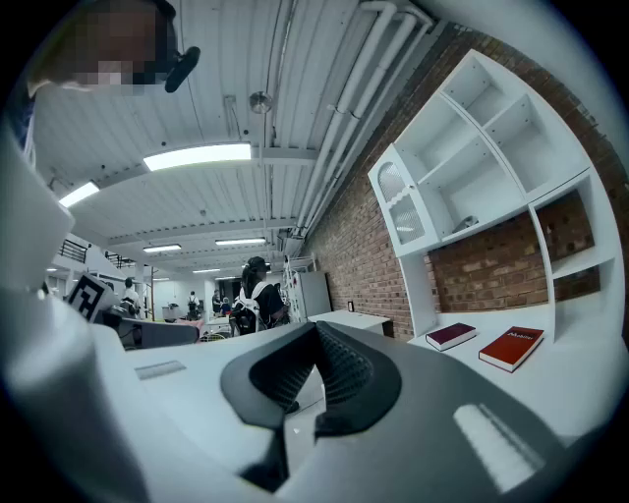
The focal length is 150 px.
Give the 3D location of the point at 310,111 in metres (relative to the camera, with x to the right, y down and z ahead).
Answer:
(-0.064, -1.423, 1.210)

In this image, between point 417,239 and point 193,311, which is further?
point 193,311

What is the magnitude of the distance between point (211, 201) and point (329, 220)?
213.4 cm

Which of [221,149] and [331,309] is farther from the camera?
[331,309]

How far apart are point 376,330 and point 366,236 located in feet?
3.063

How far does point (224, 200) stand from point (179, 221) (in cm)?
133.1

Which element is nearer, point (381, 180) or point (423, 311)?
point (423, 311)

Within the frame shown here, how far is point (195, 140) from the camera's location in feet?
3.775

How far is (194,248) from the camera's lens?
3.505 m

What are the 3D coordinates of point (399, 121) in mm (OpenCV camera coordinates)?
(662, -1013, 867)

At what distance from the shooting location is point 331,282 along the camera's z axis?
2.524 m

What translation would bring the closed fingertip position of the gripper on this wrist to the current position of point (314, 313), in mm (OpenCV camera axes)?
(-15, 1062, 2291)

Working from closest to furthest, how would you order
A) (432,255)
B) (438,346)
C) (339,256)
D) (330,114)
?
1. (438,346)
2. (432,255)
3. (330,114)
4. (339,256)

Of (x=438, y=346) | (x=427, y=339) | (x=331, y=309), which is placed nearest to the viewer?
(x=438, y=346)

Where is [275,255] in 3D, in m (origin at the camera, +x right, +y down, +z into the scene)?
(-1.199, 0.220, 4.279)

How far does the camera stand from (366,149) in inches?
52.65

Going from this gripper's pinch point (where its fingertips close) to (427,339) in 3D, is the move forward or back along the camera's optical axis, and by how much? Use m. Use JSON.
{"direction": "forward", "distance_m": 0.478}

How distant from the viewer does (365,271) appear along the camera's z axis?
158.4 cm

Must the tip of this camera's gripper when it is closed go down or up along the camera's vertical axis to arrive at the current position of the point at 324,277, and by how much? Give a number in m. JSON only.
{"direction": "down", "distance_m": 0.477}

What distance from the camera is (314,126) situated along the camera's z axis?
4.567 feet

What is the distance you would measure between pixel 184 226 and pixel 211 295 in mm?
2213

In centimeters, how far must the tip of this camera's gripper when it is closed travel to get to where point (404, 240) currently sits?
81.8

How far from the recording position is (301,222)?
285.0 cm

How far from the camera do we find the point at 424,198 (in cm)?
60.5

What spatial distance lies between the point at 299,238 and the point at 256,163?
215.0cm

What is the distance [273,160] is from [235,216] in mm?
1855

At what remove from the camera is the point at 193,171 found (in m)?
1.560
